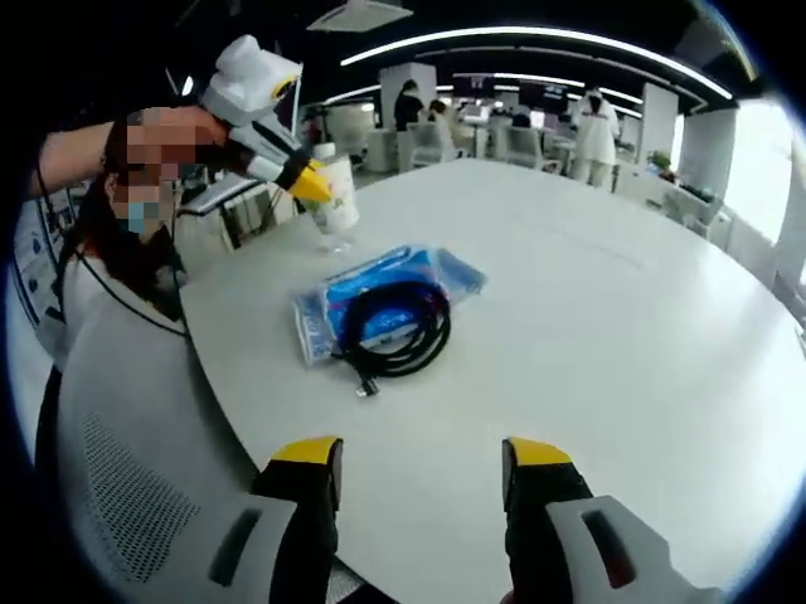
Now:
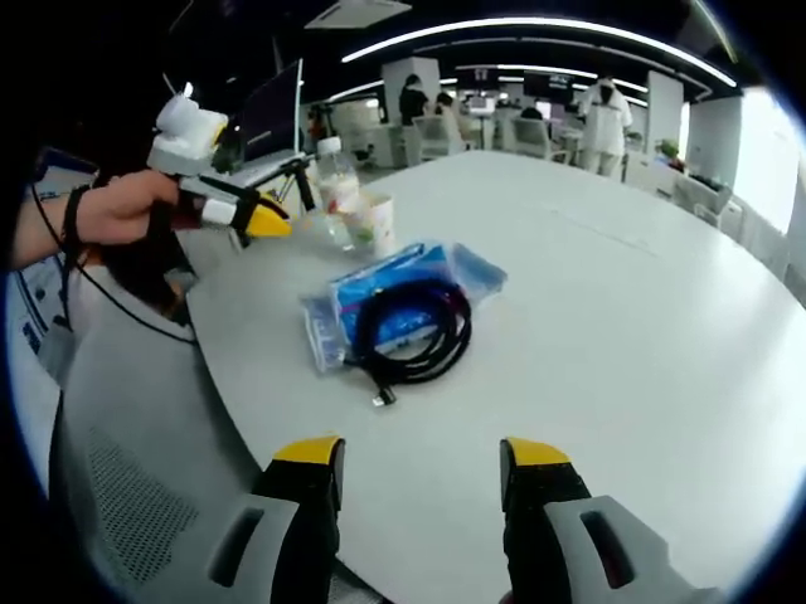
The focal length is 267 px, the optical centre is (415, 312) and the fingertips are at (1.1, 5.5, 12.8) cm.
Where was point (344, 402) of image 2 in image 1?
[330, 394]
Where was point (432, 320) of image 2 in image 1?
[414, 318]
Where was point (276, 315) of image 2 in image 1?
[266, 310]
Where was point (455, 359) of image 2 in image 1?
[434, 354]
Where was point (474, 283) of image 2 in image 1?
[454, 285]
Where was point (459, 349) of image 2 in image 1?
[438, 345]
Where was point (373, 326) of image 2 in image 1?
[359, 323]
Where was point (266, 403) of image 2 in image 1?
[256, 395]
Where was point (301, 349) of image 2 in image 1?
[289, 343]
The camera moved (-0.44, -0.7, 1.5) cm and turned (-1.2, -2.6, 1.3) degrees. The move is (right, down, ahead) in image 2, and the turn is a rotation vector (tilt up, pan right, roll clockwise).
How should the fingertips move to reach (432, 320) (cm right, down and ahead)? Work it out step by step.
In image 1: (414, 318)
Lens distortion: small
Without the rotation = (414, 318) rotated by (1.2, 2.6, -1.3) degrees = (426, 312)
Shift in y = 312 − 320 = -8 px, too small to triangulate
Depth ≈ 25.8 cm
Right of the camera = (x − centre x) × depth / focal length = (432 − 415) × 25.8 / 267 = 1.6 cm
Down from the camera = (y − centre y) × depth / focal length = (320 − 312) × 25.8 / 267 = 0.8 cm
From the fingertips = (right, down, depth) − fingertips = (1.6, 0.8, 25.8) − (1.1, 5.5, 12.8) = (0.5, -4.7, 13.0) cm
Between the fingers? no
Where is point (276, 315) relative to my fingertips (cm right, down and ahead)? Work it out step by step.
In image 1: (266, 310)
Lens distortion: too large to triangulate
Depth ≈ 31.0 cm
Right of the camera ≈ -17.8 cm
Down from the camera ≈ 0.3 cm
From the fingertips = (right, down, depth) − fingertips = (-17.8, 0.3, 31.0) − (1.1, 5.5, 12.8) = (-18.9, -5.2, 18.2) cm
Between the fingers? no
